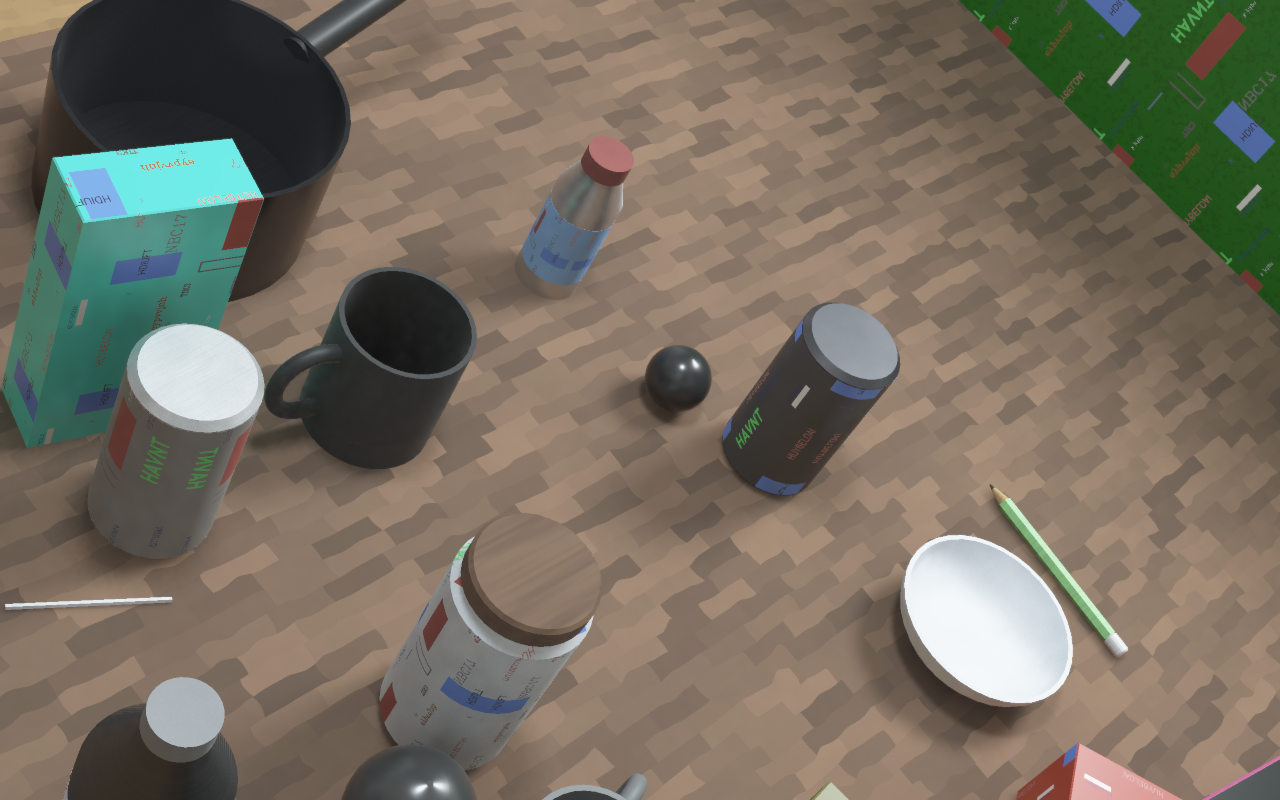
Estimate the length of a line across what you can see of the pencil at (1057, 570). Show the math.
Actual span ~ 14.1 cm
Edges: (990, 484), (1122, 653)
Span in pixels = sqrt((1122 - 990)**2 + (653 - 484)**2) = 214 px
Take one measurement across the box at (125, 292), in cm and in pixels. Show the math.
Actual span ~ 9.9 cm
Edges: (27, 270), (223, 314)
Span in pixels = sqrt((223 - 27)**2 + (314 - 270)**2) = 201 px
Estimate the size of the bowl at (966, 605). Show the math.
Actual span ~ 11.9 cm
Edges: (915, 554), (1053, 692)
Span in pixels = sqrt((1053 - 915)**2 + (692 - 554)**2) = 195 px
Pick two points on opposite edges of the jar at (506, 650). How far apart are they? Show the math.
Actual span ~ 7.0 cm
Edges: (428, 604), (554, 678)
Span in pixels = sqrt((554 - 428)**2 + (678 - 604)**2) = 146 px
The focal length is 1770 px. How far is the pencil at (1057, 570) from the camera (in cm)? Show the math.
Depth = focal length * actual span / span in pixels = 1770 * 14.1 / 214 = 116.6 cm
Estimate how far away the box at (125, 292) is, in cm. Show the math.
Depth = focal length * actual span / span in pixels = 1770 * 9.9 / 201 = 87.2 cm
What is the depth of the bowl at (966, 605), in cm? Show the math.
Depth = focal length * actual span / span in pixels = 1770 * 11.9 / 195 = 108.0 cm
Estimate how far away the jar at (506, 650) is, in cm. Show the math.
Depth = focal length * actual span / span in pixels = 1770 * 7.0 / 146 = 84.9 cm
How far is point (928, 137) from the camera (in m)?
1.44
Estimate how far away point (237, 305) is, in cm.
104.9
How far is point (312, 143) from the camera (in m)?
1.09
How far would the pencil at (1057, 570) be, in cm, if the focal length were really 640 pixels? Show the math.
Depth = focal length * actual span / span in pixels = 640 * 14.1 / 214 = 42.2 cm
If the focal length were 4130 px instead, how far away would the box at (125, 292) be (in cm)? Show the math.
Depth = focal length * actual span / span in pixels = 4130 * 9.9 / 201 = 203.4 cm
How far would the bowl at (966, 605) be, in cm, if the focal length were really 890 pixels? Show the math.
Depth = focal length * actual span / span in pixels = 890 * 11.9 / 195 = 54.3 cm
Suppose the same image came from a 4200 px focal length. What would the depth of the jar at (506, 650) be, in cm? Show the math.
Depth = focal length * actual span / span in pixels = 4200 * 7.0 / 146 = 201.4 cm
